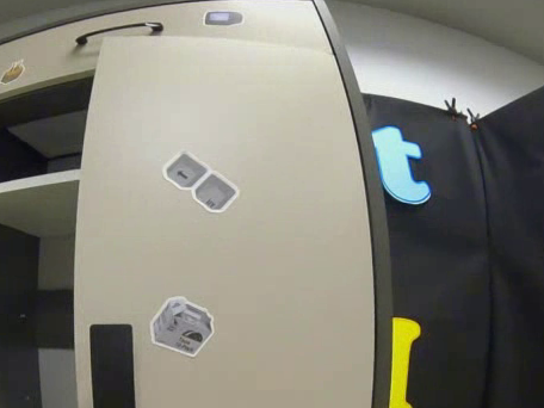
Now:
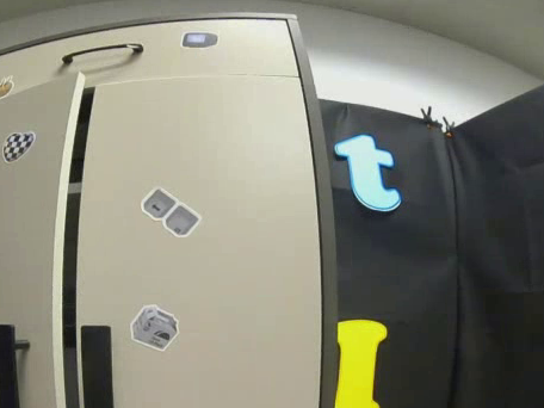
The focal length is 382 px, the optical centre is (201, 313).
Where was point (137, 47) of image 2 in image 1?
[157, 25]
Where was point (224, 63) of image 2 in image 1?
[251, 40]
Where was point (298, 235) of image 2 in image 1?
[343, 214]
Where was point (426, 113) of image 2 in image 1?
[450, 105]
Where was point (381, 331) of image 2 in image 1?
[414, 329]
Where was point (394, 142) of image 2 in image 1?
[420, 134]
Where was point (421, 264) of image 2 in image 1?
[453, 258]
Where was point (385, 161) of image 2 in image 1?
[413, 153]
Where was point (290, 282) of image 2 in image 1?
[337, 265]
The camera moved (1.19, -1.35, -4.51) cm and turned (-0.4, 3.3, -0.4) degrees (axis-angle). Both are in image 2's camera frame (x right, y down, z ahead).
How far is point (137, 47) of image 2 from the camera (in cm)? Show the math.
In image 1: (157, 25)
Lens distortion: too large to triangulate
Estimated depth ≈ 39.4 cm
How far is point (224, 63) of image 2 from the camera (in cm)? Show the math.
In image 1: (251, 40)
Lens distortion: too large to triangulate
Estimated depth ≈ 39.3 cm
